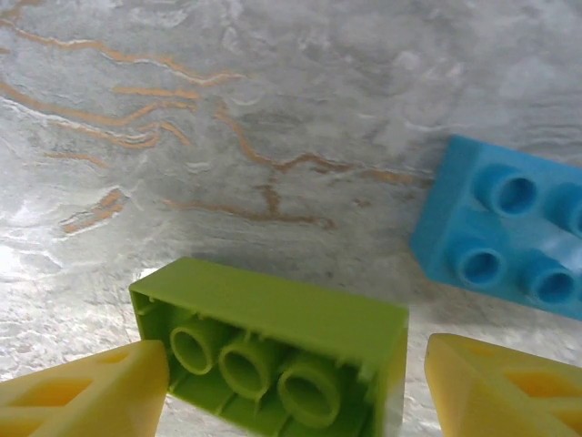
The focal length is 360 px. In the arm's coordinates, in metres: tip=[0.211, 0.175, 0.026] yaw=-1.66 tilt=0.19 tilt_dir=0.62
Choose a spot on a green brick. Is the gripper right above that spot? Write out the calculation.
Green brick: at (285, 359)
Going straight down, the gripper lands at: (296, 353)
Offset right in the image ≈ -0.001 m
Offset up in the image ≈ 0.006 m
Image right, in the arm's axes = (cos(yaw), sin(yaw)) = (cos(-1.66), sin(-1.66)) = (-0.089, -0.996)
Image up, in the arm's axes = (-sin(yaw), cos(yaw)) = (0.996, -0.089)
Move = offset right · image right + offset up · image up = -0.001 · (-0.089, -0.996) + 0.006 · (0.996, -0.089) = (0.006, 0.000) m
Goal = tip + move = (0.211, 0.175) + (0.006, 0.000) = (0.217, 0.175) m
Length of the move = √(0.006² + 0.000²) = 0.006 m
Lined up (within 0.02 m)? 0.006 < 0.02, so yes
